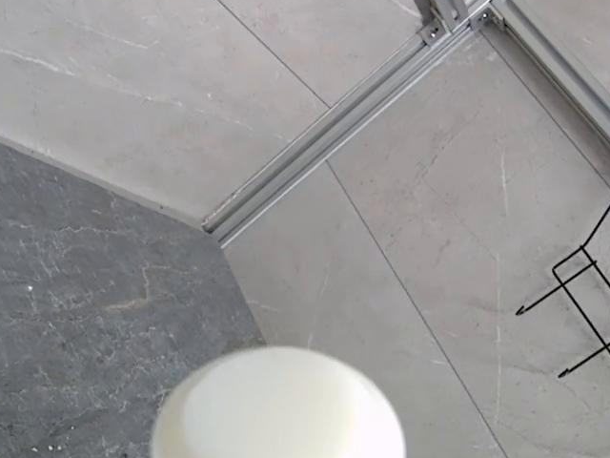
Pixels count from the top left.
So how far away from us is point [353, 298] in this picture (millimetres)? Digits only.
841
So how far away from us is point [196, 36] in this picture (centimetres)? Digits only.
66.5
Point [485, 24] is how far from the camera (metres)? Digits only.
0.838
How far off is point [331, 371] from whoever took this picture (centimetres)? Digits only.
5.9
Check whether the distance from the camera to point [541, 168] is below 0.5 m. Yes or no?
no
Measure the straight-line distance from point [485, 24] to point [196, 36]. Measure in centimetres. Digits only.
38.7
